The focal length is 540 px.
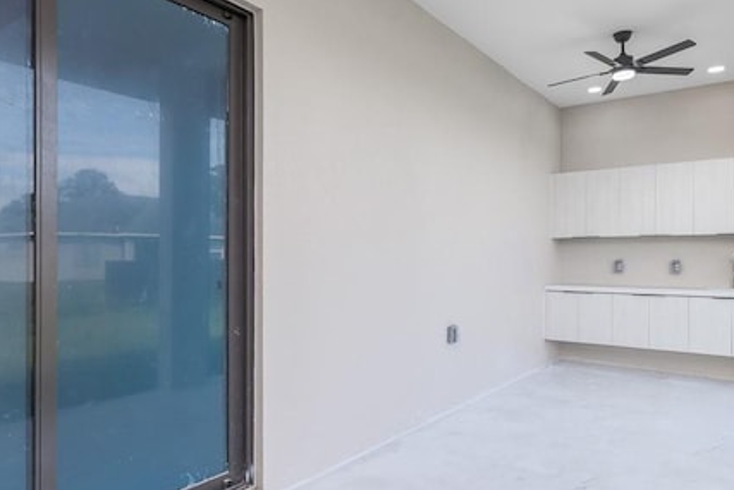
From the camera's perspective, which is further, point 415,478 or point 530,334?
point 530,334

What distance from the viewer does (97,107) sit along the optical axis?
7.11ft

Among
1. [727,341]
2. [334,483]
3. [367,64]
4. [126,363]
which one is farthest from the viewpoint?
[727,341]

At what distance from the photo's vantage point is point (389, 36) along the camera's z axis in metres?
3.60

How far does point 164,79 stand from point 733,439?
13.3ft

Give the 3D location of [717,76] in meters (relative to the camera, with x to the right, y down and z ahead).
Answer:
(3.47, -1.66, 5.25)

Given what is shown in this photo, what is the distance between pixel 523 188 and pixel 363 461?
3.38m

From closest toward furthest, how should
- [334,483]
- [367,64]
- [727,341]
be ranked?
[334,483] → [367,64] → [727,341]

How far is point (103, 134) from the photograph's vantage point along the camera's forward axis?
2.19 metres

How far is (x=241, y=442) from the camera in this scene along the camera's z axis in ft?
8.84

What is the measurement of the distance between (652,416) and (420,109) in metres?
2.91

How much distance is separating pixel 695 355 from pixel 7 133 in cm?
609

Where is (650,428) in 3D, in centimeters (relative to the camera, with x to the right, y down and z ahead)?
(201, 130, 373)

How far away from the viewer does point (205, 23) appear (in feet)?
8.54

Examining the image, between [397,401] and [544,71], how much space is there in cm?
346

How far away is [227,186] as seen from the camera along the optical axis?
2.67 meters

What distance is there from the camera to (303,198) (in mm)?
2914

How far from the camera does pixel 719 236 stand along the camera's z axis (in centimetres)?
544

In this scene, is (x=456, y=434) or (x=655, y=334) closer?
(x=456, y=434)

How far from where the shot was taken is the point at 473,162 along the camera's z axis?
4.57 m

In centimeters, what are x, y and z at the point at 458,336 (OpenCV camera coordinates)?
(74, 74, 430)

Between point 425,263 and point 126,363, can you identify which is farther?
point 425,263

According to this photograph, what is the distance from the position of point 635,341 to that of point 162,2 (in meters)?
5.18
